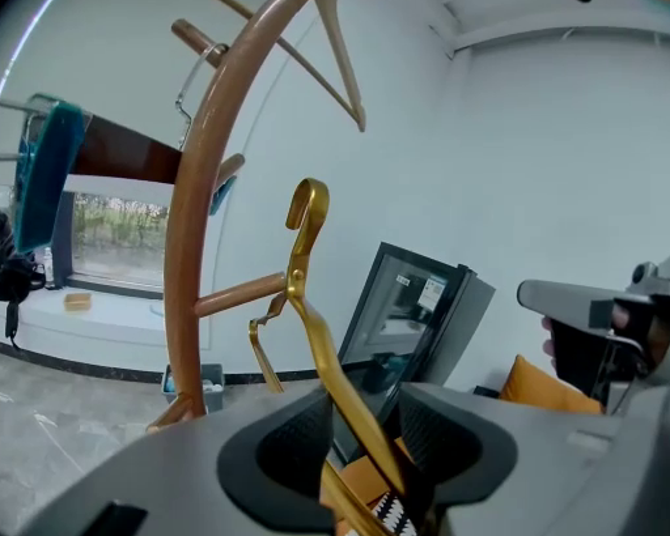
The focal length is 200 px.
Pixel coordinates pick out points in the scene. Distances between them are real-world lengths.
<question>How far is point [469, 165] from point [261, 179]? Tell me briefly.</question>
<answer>Approximately 1.051 meters.</answer>
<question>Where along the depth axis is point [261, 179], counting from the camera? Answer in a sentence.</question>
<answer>The depth is 0.814 meters.</answer>
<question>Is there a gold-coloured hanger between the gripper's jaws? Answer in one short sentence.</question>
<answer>Yes, a gold-coloured hanger is between the gripper's jaws.</answer>
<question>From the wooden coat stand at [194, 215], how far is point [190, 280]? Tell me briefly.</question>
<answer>roughly 0.053 meters</answer>
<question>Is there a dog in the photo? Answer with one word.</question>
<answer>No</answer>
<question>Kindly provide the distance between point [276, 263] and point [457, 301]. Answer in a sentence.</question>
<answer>It's about 0.789 meters.</answer>
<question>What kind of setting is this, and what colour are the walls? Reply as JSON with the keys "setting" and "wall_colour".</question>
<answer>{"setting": "indoor room", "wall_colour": "white"}</answer>
